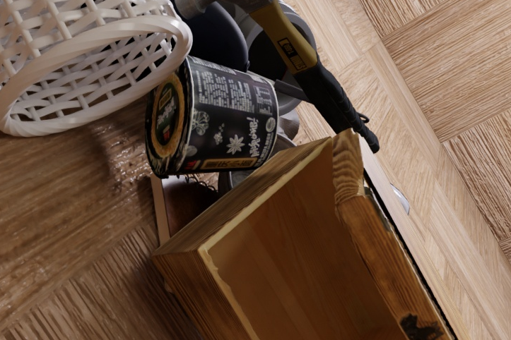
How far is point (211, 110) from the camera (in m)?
0.64
